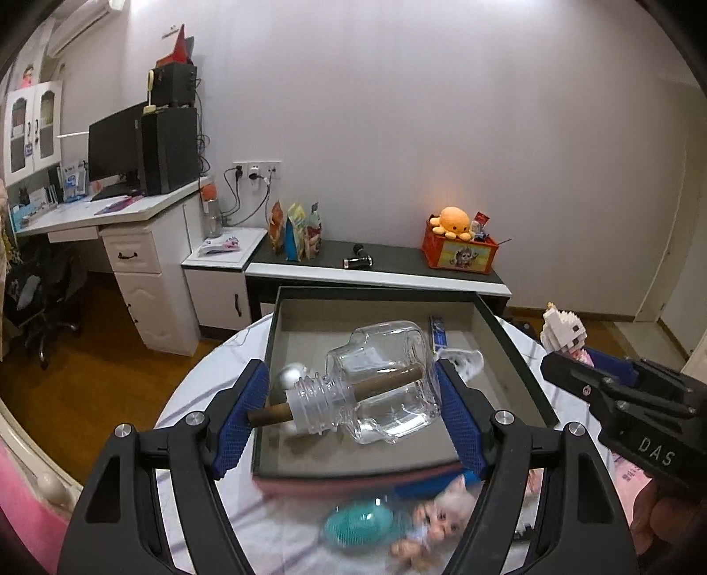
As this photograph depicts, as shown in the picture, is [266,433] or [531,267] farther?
[531,267]

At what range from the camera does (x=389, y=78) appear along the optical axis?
36.20 inches

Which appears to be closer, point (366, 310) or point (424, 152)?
point (366, 310)

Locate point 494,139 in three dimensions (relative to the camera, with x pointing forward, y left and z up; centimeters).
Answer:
(103.2, -71.9, 73.8)

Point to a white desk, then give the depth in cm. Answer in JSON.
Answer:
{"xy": [132, 247], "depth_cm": 78.6}

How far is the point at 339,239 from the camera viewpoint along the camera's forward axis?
1359mm

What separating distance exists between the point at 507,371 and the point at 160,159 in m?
1.24

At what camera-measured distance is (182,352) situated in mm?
1113

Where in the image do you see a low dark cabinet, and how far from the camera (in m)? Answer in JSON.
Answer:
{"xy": [388, 264], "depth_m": 1.179}

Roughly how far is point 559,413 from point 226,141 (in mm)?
1475

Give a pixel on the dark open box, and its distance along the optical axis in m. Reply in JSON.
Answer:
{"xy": [508, 345], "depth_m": 0.283}

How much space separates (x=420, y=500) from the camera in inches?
6.70

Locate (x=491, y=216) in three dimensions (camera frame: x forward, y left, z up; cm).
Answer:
(125.9, -76.8, 39.2)

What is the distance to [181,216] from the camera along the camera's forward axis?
37.85 inches

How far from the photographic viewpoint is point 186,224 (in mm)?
1017

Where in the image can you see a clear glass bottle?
(380,385)

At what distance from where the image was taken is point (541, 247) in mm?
1332

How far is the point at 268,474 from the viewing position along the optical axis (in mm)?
154

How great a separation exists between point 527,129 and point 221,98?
4.976 ft

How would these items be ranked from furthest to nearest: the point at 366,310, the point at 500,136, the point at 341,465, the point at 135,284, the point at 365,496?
the point at 500,136 → the point at 135,284 → the point at 366,310 → the point at 341,465 → the point at 365,496

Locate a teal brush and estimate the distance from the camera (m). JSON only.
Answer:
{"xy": [358, 524], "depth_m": 0.146}

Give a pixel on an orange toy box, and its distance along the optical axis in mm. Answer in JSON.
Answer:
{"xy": [458, 251], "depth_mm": 1146}

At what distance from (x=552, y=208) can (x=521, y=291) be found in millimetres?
574
